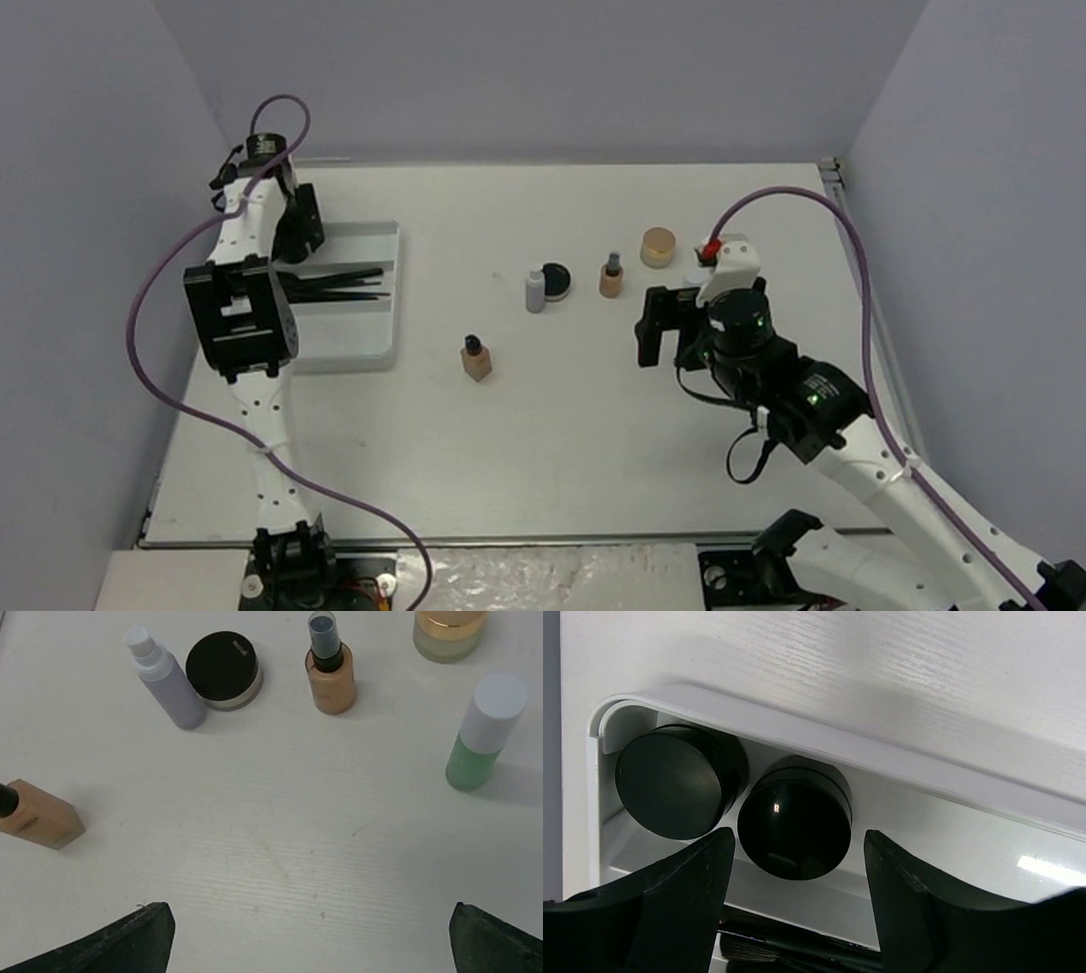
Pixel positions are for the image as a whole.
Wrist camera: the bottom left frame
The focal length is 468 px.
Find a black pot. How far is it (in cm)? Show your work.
Location: (224, 669)
Opposite edges: (207, 635), (242, 706)
Apparent size = sqrt((242 - 207)^2 + (706 - 635)^2) = 79 px
True size: about 6.7 cm
Distance from the camera = focal length * true size / apparent size = 468 * 6.7 / 79 = 39.7 cm
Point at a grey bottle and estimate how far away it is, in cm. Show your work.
Location: (164, 678)
Opposite edges: (148, 688), (180, 667)
Apparent size = sqrt((180 - 148)^2 + (688 - 667)^2) = 38 px
True size: about 2.9 cm
Distance from the camera = focal length * true size / apparent size = 468 * 2.9 / 38 = 35.7 cm
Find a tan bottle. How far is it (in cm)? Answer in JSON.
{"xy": [330, 665], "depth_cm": 33.8}
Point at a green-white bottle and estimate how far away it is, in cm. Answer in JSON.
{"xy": [484, 732], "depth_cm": 27.2}
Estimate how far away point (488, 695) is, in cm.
25.8
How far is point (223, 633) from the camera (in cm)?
39.6
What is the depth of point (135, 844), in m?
0.394
